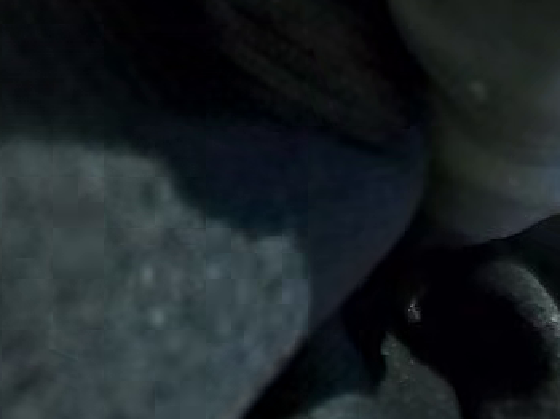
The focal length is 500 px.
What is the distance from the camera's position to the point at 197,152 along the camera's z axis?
65 mm

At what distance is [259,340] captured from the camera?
66mm

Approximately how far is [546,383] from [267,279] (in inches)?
1.51

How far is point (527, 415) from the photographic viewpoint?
0.198 feet

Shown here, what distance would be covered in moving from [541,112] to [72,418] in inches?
2.52

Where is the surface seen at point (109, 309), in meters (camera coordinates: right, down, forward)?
(-0.020, 0.012, 0.061)

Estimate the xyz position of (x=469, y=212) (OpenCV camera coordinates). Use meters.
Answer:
(0.026, 0.001, 0.066)

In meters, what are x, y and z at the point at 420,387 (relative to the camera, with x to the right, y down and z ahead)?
(0.020, 0.025, 0.067)

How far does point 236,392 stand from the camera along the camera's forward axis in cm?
6.5

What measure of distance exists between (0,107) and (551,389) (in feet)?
0.249

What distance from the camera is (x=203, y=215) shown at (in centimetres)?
6.5

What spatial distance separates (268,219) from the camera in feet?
0.214

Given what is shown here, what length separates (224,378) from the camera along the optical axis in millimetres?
64

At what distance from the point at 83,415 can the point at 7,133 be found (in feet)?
0.112

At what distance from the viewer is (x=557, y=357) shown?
0.199ft

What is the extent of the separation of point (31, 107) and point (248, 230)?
30 mm

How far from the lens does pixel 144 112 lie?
6.6 cm
